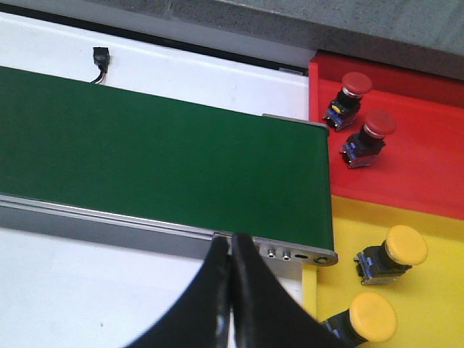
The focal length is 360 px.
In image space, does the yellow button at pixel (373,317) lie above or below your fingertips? below
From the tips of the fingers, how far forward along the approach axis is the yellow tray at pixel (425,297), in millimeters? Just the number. 205
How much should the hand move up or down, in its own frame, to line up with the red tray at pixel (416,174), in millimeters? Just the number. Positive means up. -104
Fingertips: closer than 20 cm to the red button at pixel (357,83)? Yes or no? no
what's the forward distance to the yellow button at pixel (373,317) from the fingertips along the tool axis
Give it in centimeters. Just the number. 12.5
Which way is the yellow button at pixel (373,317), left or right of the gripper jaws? right
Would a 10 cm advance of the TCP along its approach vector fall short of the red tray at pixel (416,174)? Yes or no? yes
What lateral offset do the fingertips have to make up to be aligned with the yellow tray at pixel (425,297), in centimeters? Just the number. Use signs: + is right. 19.9
